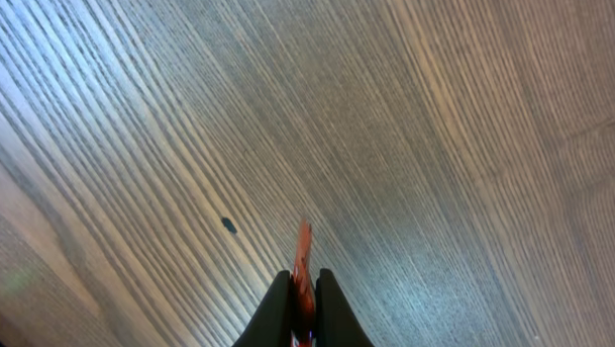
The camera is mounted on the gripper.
| deeper object, point (533,49) vs point (53,230) | Point (53,230) |
| point (379,111) camera depth | 18.5 centimetres |
| which farther point (60,63) or point (172,316) | Point (172,316) |
| distance from point (60,63) to point (533,49) | 25.8 centimetres |
| depth to point (337,53) | 17.5 centimetres |
| point (104,104) range from camera | 18.7 centimetres |
| distance from point (104,104) to point (172,316) | 15.2 centimetres |
| line length point (53,230) to point (379,111) | 22.3 centimetres |
